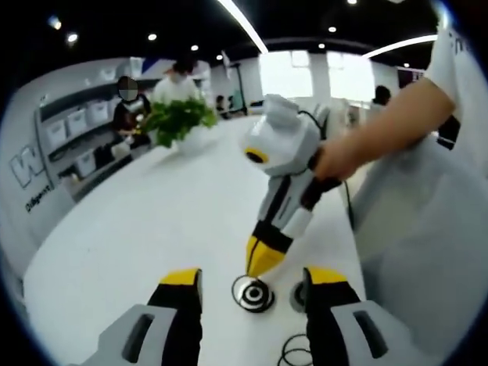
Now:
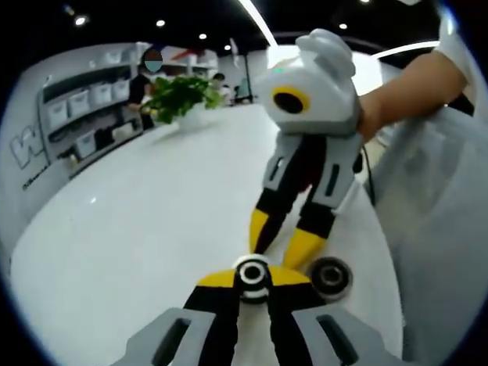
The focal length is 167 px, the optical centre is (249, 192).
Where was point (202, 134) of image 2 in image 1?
[201, 158]
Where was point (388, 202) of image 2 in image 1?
[367, 225]
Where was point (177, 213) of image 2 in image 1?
[190, 245]
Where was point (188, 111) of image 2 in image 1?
[186, 135]
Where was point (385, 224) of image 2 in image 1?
[363, 244]
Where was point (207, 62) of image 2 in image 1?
[200, 73]
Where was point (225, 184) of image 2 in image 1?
[227, 217]
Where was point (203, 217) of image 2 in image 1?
[212, 249]
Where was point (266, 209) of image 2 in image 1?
moved
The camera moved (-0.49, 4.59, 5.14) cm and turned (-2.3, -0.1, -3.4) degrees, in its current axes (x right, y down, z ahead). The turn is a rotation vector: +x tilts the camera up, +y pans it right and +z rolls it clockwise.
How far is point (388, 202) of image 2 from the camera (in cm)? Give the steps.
Same point in image 1: (367, 225)
Lens distortion: too large to triangulate
Depth by eye ≈ 18.9 cm
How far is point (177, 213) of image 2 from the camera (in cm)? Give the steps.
Same point in image 1: (190, 245)
Lens distortion: too large to triangulate
Depth by eye ≈ 22.3 cm
